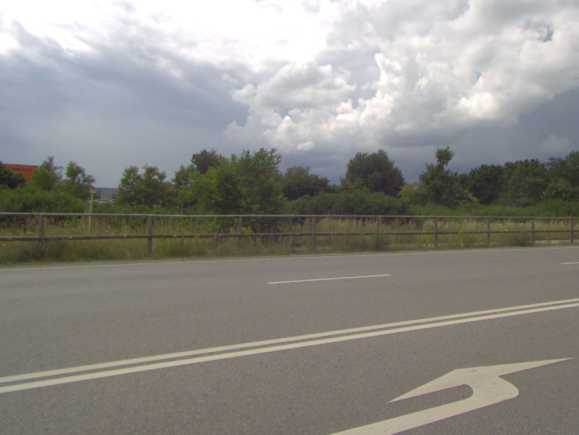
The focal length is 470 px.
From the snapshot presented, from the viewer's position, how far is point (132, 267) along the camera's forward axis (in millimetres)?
10132

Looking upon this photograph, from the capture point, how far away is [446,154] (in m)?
48.8

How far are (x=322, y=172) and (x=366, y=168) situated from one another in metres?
24.2

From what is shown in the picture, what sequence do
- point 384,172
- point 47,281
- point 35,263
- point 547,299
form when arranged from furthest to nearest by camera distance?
point 384,172
point 35,263
point 47,281
point 547,299

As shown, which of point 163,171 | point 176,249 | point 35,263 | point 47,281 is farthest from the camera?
point 163,171

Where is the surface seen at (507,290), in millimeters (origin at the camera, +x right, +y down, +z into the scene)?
(3810, 1218, 8108)

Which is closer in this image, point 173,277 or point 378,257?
point 173,277

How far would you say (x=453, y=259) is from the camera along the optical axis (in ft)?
41.5

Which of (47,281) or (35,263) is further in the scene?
(35,263)

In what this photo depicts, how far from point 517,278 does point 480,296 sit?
2471mm

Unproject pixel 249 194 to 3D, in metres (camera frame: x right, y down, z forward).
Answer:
(-1.56, -0.89, 18.85)

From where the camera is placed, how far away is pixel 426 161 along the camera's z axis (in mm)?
51563

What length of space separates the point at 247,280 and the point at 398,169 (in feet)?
235

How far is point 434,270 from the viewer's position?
10.5m

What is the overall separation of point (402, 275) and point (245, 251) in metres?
5.09

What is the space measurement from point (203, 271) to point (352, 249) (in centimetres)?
601

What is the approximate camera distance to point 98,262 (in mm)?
10783

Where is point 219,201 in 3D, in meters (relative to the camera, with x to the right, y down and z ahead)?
(-2.79, -0.64, 19.06)

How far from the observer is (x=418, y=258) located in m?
12.6

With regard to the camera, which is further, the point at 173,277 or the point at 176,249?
the point at 176,249

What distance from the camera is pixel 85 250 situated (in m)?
12.5

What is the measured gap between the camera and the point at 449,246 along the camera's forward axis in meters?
16.1

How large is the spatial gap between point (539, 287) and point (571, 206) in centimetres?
3105
